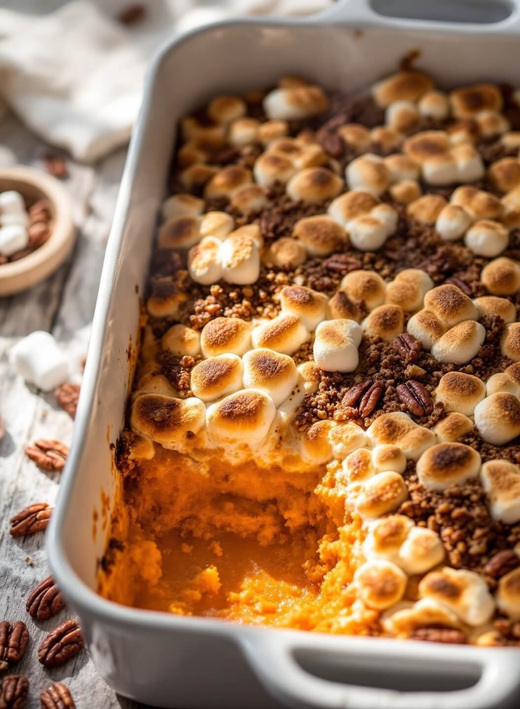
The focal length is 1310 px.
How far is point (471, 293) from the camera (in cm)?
65.0
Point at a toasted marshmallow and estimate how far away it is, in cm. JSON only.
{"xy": [460, 594], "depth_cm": 54.1}
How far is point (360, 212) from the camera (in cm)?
68.4
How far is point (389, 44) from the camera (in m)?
0.750
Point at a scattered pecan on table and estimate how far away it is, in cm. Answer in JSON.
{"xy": [61, 644], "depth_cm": 59.7}
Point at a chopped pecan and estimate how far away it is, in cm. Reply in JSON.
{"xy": [439, 635], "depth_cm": 53.0}
